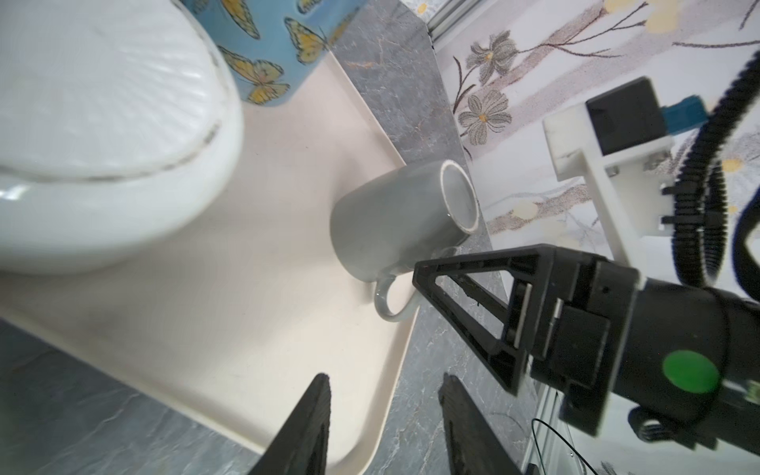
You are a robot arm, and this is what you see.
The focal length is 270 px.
Query: how much do we translate the arm in the plane at right angles to the fingers to target the butterfly mug at pixel [273, 38]
A: right by 65 millimetres, then down by 114 millimetres
B: right by 65 millimetres, then up by 114 millimetres
C: left by 65 millimetres, then down by 114 millimetres
D: left by 65 millimetres, then up by 114 millimetres
Result: D
Query: Please say if the beige tray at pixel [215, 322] is on the left or right of the tool.
A: left
B: right
Result: A
Query: how far till the fingertips are even with the beige tray
A: 24 millimetres
B: 17 millimetres
C: 34 millimetres
D: 49 millimetres
Result: D
